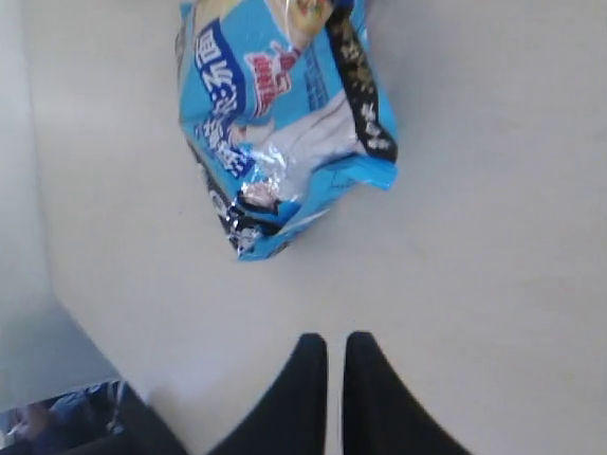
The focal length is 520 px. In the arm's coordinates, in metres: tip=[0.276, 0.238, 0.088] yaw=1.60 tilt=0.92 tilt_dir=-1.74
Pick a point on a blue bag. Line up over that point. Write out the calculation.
Blue bag: pixel (288, 117)
Going straight down, the gripper lands at: (549, 297)
Error right in the image ≈ -0.087 m
Error up in the image ≈ 0.058 m
Image right, in the arm's axes = (cos(yaw), sin(yaw)) = (cos(1.60), sin(1.60)) = (-0.029, 1.000)
Image up, in the arm's axes = (-sin(yaw), cos(yaw)) = (-1.000, -0.029)
Move = error right · image right + error up · image up = -0.087 · (-0.029, 1.000) + 0.058 · (-1.000, -0.029) = (-0.055, -0.089) m
Goal = tip + move = (0.276, 0.238) + (-0.055, -0.089) = (0.221, 0.149) m
Distance to move = √((-0.055)² + (-0.089)²) = 0.105 m
Lined up before the move (within 0.02 m)? 0.105 ≥ 0.02, so no
